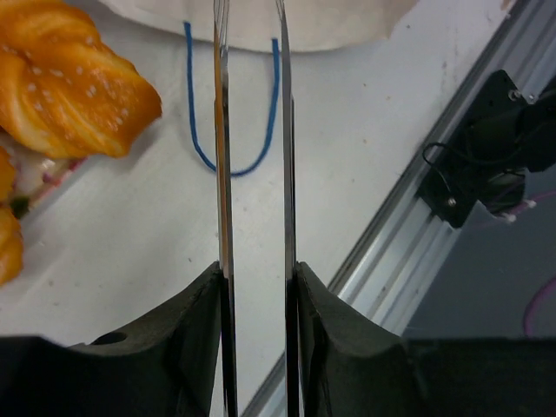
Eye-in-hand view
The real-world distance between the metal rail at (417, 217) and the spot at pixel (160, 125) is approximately 0.27 m.
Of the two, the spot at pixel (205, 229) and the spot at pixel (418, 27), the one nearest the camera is the spot at pixel (205, 229).
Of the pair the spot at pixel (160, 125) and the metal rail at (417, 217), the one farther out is the metal rail at (417, 217).
